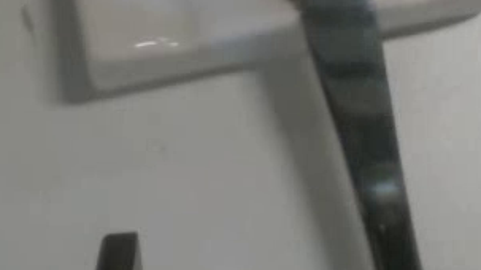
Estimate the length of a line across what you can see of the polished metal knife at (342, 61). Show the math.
True size ≈ 1.6 cm
Edge pixels: (316, 67), (383, 54)
Size in the image = √((383 − 316)² + (67 − 54)²) = 68 px
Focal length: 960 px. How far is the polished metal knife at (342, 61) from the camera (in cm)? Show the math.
Depth = focal length × true size ÷ size in the image = 960 × 1.6 ÷ 68 = 22.6 cm
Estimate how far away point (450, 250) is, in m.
0.229
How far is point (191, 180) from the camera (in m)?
0.231
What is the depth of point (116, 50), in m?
0.219
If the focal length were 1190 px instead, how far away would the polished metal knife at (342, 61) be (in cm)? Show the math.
Depth = focal length × true size ÷ size in the image = 1190 × 1.6 ÷ 68 = 28.0 cm
